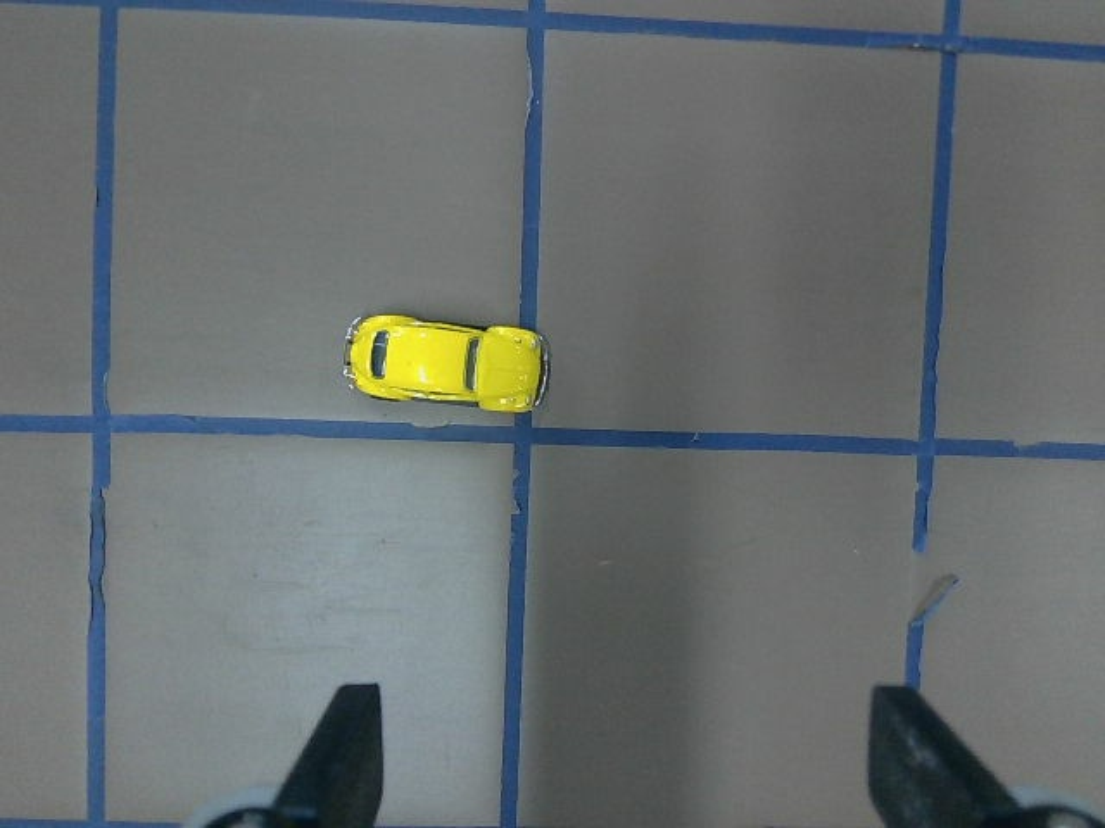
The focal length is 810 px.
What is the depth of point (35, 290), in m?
0.446
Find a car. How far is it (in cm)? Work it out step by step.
Location: (401, 357)
Endpoints: (344, 352), (548, 373)
Apparent size = √((548 − 344)² + (373 − 352)²) = 205 px
Real size ≈ 11.3 cm
Distance = focal length × real size / apparent size = 810 × 11.3 / 205 = 44.6 cm
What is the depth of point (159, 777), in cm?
47.1
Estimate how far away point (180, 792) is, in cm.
47.3
